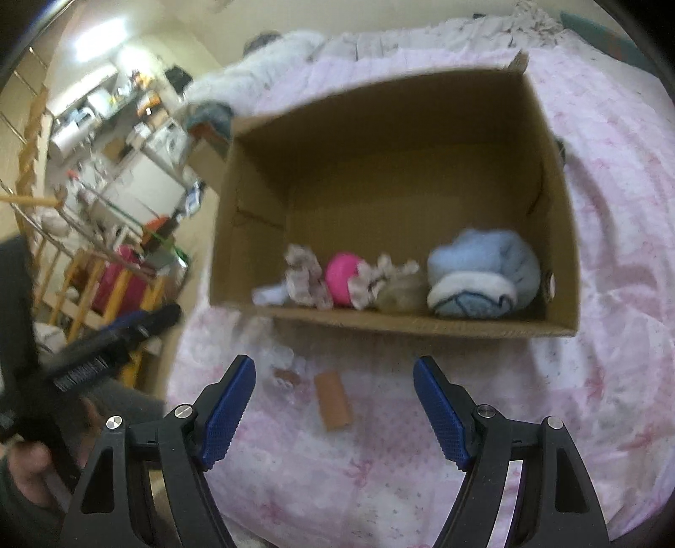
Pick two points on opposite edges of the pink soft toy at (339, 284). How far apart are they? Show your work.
Actual size ≈ 4.9 cm
Edge pixels: (335, 303), (346, 252)
Size in pixels = √((346 - 335)² + (303 - 252)²) = 52 px
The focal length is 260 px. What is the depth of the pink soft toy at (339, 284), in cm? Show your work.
Depth = focal length × actual size / size in pixels = 260 × 4.9 / 52 = 24.5 cm
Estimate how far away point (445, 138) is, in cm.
20.9
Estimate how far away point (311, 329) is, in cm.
25.4
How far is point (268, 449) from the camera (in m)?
0.21
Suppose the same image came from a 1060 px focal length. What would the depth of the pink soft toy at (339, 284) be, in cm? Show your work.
Depth = focal length × actual size / size in pixels = 1060 × 4.9 / 52 = 99.9 cm
